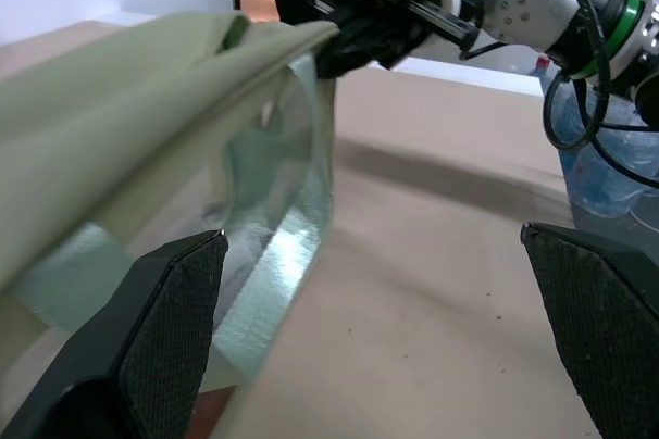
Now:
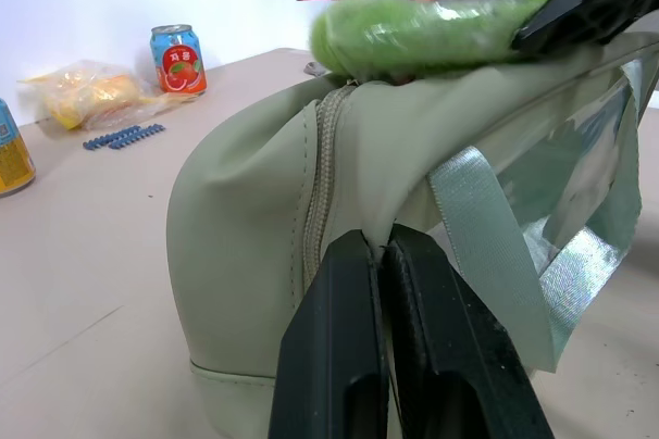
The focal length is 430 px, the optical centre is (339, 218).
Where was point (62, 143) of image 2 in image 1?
out of view
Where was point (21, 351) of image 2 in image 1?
out of view
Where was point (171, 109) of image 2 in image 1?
out of view
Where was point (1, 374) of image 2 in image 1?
out of view
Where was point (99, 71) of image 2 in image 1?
out of view
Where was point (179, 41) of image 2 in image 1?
out of view
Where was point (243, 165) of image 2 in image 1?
out of view
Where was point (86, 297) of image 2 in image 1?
out of view
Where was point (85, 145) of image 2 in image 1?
out of view
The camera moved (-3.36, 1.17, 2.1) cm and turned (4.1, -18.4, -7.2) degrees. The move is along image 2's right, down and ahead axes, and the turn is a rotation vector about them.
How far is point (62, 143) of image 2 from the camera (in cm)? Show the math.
Match in image 1: out of view, so can't triangulate
Depth by eye ≈ 46.3 cm
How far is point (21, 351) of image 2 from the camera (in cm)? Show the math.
Match in image 1: out of view, so can't triangulate
Depth by eye ≈ 22.9 cm
